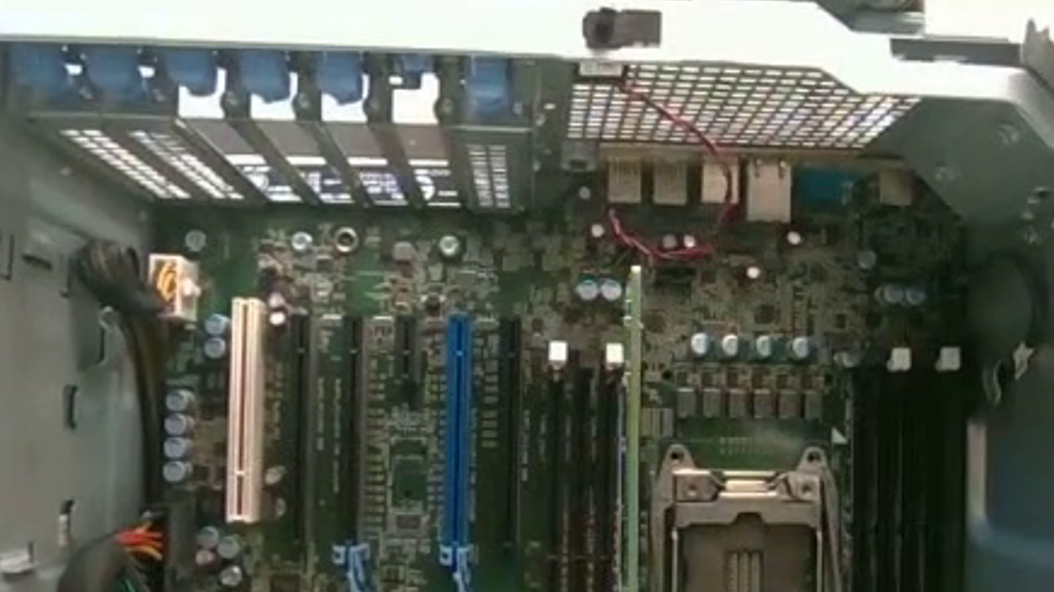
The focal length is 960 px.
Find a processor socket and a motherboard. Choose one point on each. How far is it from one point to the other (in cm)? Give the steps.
Processor socket: pixel (745, 542), depth ~ 38.2 cm
Motherboard: pixel (569, 469), depth ~ 37.9 cm
Gap in the image plane ~ 7.6 cm
Depth gap = 38.2 - 37.9 = 0.3 cm
Total distance = sqrt(gap in the image plane**2 + depth gap**2) = sqrt(7.6**2 + 0.3**2) = 7.6 cm
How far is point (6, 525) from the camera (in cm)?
27.6
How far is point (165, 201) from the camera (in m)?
0.368
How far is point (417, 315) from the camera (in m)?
0.380
